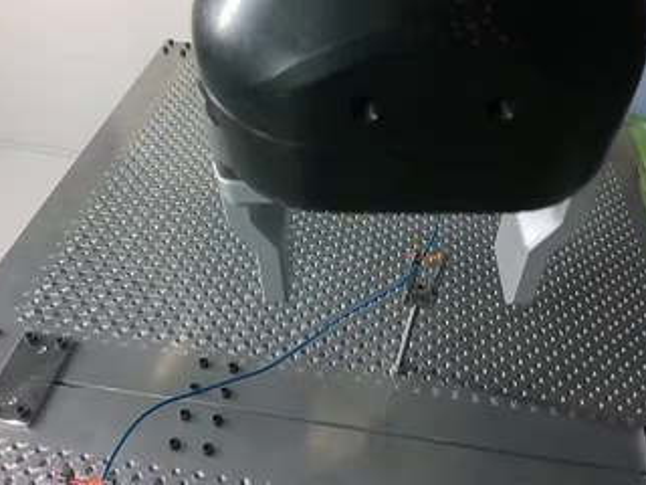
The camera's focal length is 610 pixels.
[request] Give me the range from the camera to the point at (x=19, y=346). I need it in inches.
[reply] That's 24.3 in.
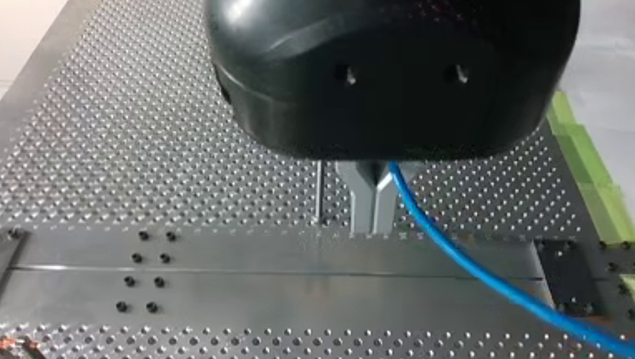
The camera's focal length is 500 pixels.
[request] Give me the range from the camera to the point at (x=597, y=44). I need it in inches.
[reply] That's 35.1 in.
